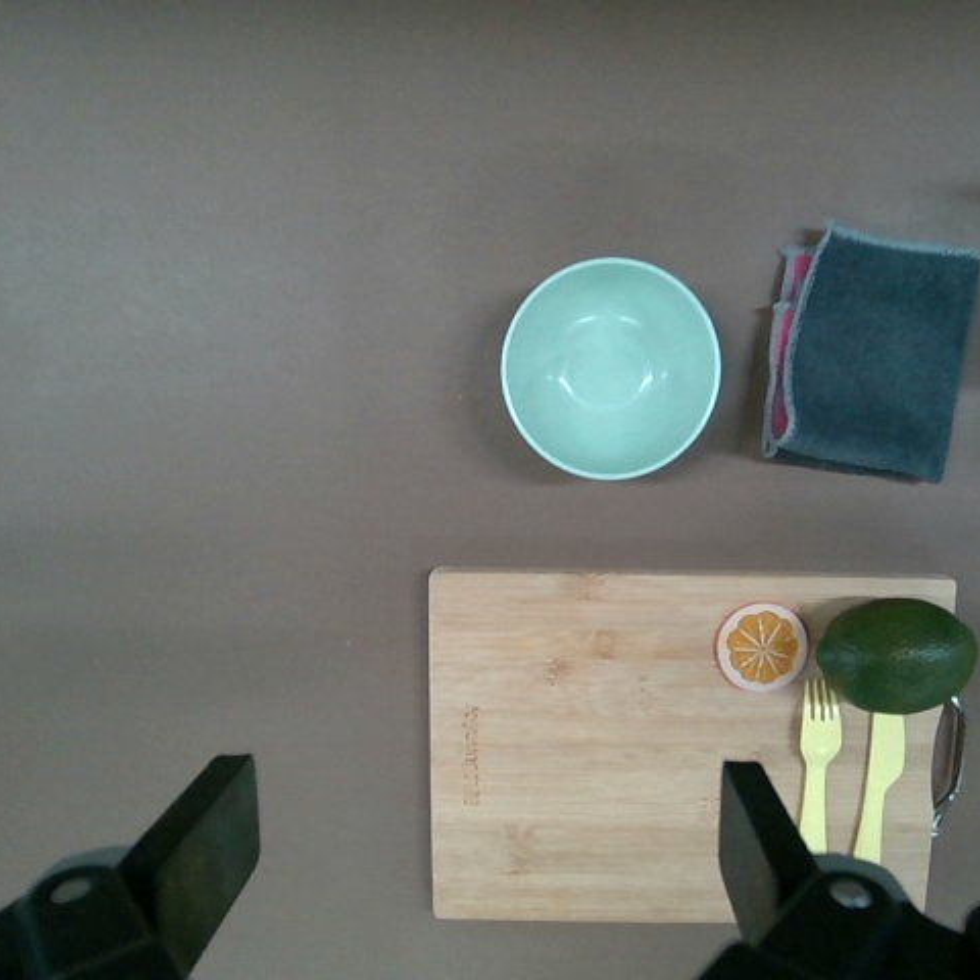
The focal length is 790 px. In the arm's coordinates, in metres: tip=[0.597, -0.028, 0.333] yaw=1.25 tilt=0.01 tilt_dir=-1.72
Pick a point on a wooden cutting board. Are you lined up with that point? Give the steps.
Wooden cutting board: pixel (586, 715)
Spot straight below the gripper: (531, 525)
Offset right in the picture: about 0.034 m
Offset up in the picture: about -0.121 m
Picture right, in the arm's axes = (cos(yaw), sin(yaw)) = (cos(1.25), sin(1.25)) = (0.315, 0.949)
Picture up, in the arm's axes = (-sin(yaw), cos(yaw)) = (-0.949, 0.315)
Move = offset right * picture right + offset up * picture up = 0.034 * (0.315, 0.949) + (-0.121) * (-0.949, 0.315) = (0.126, -0.006) m
Goal = tip + move = (0.597, -0.028) + (0.126, -0.006) = (0.723, -0.034) m
Length of the move = sqrt(0.126^2 + (-0.006)^2) = 0.126 m
Lined up (within 0.02 m)? 0.126 >= 0.02, so no
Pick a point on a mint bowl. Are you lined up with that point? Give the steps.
Mint bowl: pixel (609, 348)
Spot straight below the gripper: (531, 525)
Offset right in the picture: about 0.048 m
Offset up in the picture: about 0.108 m
Picture right, in the arm's axes = (cos(yaw), sin(yaw)) = (cos(1.25), sin(1.25)) = (0.315, 0.949)
Picture up, in the arm's axes = (-sin(yaw), cos(yaw)) = (-0.949, 0.315)
Move = offset right * picture right + offset up * picture up = 0.048 * (0.315, 0.949) + 0.108 * (-0.949, 0.315) = (-0.087, 0.080) m
Goal = tip + move = (0.597, -0.028) + (-0.087, 0.080) = (0.510, 0.052) m
Length of the move = sqrt((-0.087)^2 + 0.080^2) = 0.118 m
Lined up (within 0.02 m)? 0.118 >= 0.02, so no
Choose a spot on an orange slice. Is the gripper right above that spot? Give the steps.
Orange slice: pixel (762, 644)
Spot straight below the gripper: (531, 525)
Offset right in the picture: about 0.143 m
Offset up in the picture: about -0.075 m
Picture right, in the arm's axes = (cos(yaw), sin(yaw)) = (cos(1.25), sin(1.25)) = (0.315, 0.949)
Picture up, in the arm's axes = (-sin(yaw), cos(yaw)) = (-0.949, 0.315)
Move = offset right * picture right + offset up * picture up = 0.143 * (0.315, 0.949) + (-0.075) * (-0.949, 0.315) = (0.116, 0.112) m
Goal = tip + move = (0.597, -0.028) + (0.116, 0.112) = (0.713, 0.084) m
Length of the move = sqrt(0.116^2 + 0.112^2) = 0.161 m
Lined up (within 0.02 m)? 0.161 >= 0.02, so no
